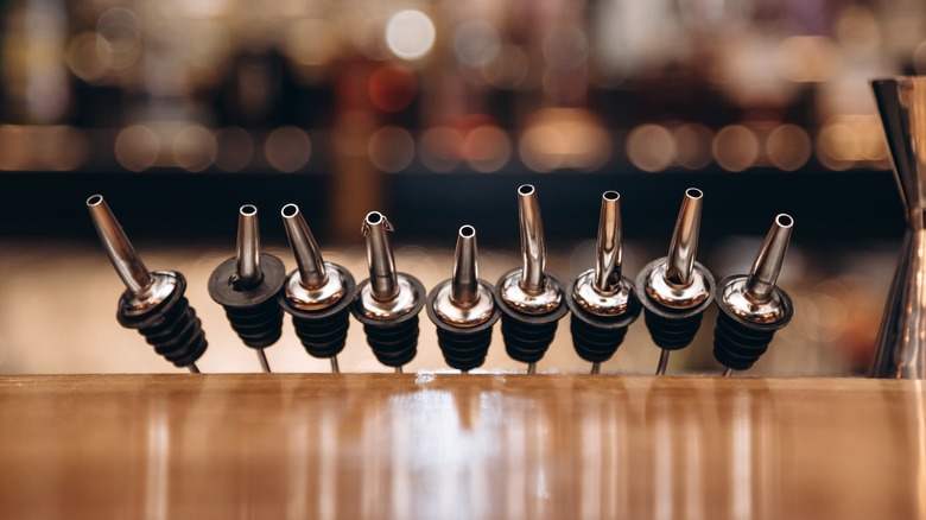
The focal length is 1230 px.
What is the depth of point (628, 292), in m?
0.50
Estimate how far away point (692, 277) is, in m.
0.50
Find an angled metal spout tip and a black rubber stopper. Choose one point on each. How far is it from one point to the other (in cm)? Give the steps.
Angled metal spout tip: pixel (531, 241), depth ≈ 49.4 cm
Black rubber stopper: pixel (393, 330), depth ≈ 50.9 cm
Gap across the image ≈ 6.7 cm
Depth gap = 50.9 - 49.4 = 1.5 cm
Total distance = √(gap across the image² + depth gap²) = √(6.7² + 1.5²) = 6.9 cm
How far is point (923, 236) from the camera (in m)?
0.54
